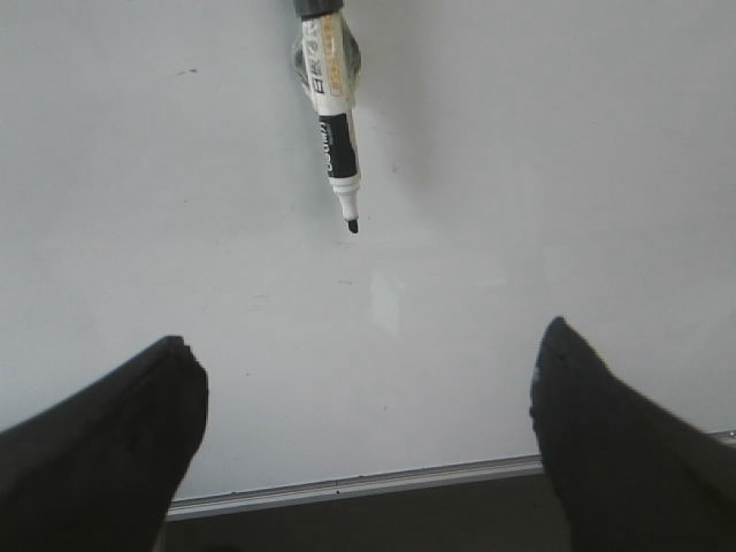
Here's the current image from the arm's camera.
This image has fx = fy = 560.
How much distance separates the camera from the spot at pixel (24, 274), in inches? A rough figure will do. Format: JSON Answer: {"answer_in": 12}
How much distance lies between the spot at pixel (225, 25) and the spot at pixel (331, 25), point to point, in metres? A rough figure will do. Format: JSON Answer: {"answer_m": 0.05}
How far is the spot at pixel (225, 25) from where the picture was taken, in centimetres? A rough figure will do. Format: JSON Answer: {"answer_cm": 25}
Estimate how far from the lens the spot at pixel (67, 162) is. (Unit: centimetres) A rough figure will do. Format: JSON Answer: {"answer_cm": 27}
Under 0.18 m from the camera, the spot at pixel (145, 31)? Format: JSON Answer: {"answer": false}
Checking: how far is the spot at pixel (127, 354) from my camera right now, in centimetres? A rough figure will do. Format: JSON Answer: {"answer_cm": 32}
